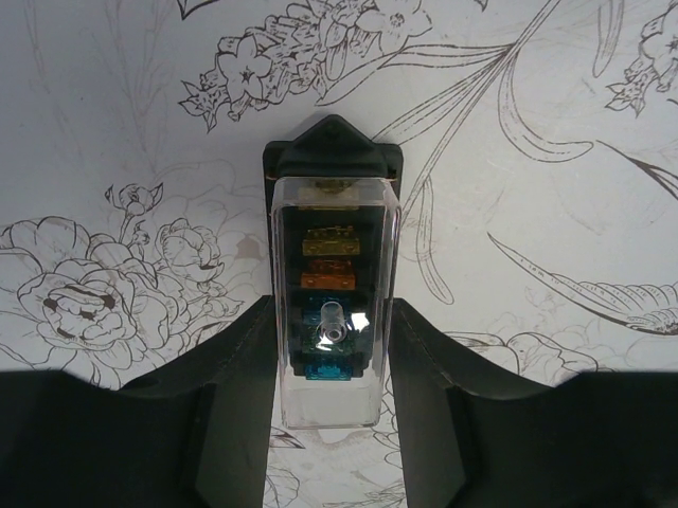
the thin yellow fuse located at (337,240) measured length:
0.018 metres
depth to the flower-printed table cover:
0.151 metres
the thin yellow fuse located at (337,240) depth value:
0.138 metres
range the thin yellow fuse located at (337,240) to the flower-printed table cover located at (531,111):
0.087 metres
